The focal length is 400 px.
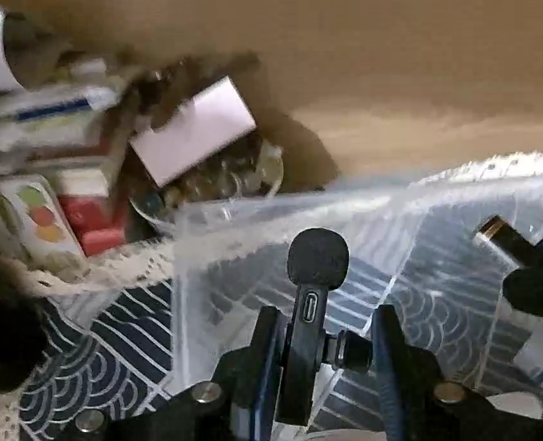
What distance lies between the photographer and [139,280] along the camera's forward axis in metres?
0.229

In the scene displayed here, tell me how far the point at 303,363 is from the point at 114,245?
0.169m

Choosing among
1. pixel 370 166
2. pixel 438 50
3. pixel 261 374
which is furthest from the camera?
pixel 370 166

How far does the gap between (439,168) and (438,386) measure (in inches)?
12.91

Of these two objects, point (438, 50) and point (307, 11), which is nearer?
point (307, 11)

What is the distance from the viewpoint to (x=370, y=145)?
1.104 feet

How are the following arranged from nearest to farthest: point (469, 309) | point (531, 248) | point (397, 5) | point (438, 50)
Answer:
1. point (531, 248)
2. point (469, 309)
3. point (397, 5)
4. point (438, 50)

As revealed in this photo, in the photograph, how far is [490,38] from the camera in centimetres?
27.1

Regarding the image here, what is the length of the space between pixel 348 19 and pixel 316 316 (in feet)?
0.762

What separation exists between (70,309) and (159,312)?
0.064 meters

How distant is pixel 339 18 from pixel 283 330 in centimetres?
23.4

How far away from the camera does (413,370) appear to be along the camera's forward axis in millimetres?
83

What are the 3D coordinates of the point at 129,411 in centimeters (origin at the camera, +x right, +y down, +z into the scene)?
(-7.7, 9.8, 17.9)

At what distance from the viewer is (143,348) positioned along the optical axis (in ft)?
0.669

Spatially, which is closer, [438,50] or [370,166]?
[438,50]

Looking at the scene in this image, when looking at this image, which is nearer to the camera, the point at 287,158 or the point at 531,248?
the point at 531,248

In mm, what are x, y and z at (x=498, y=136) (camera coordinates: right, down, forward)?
(227, -86, 343)

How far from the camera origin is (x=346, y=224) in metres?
0.268

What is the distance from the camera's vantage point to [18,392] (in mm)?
184

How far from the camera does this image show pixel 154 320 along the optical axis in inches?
8.50

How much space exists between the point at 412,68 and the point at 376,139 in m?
0.072

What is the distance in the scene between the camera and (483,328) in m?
0.210

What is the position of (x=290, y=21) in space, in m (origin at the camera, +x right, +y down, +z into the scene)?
(0.010, -0.143, 0.256)
